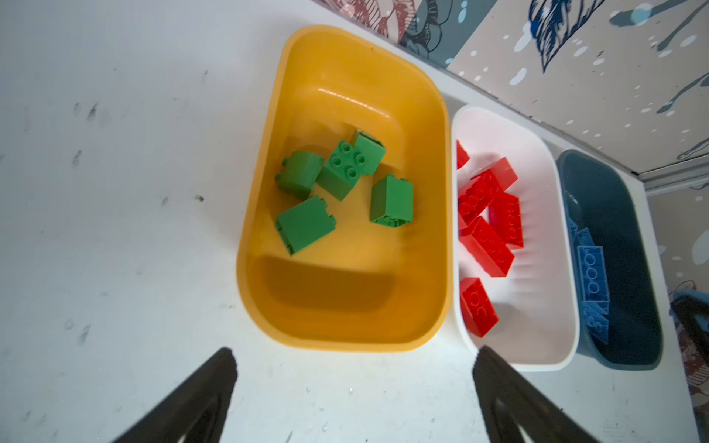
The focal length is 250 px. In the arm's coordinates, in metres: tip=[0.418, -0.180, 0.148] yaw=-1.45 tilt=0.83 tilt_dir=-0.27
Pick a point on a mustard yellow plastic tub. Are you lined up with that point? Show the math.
Mustard yellow plastic tub: at (345, 96)
Spot straight below the gripper: (307, 334)
Gap right in the image: about 0.044 m
Gap up in the image: about 0.219 m
Image right, in the arm's axes = (cos(yaw), sin(yaw)) = (cos(-1.45), sin(-1.45)) = (0.121, -0.993)
Image up, in the arm's axes = (-sin(yaw), cos(yaw)) = (0.993, 0.121)
Move = gap right * image right + gap up * image up = 0.044 * (0.121, -0.993) + 0.219 * (0.993, 0.121) = (0.223, -0.017) m
New position = tip + move = (0.418, -0.180) + (0.223, -0.017) = (0.641, -0.197) m
Length of the move = sqrt(0.223^2 + (-0.017)^2) = 0.224 m
Lined up (within 0.02 m)? 0.224 >= 0.02, so no
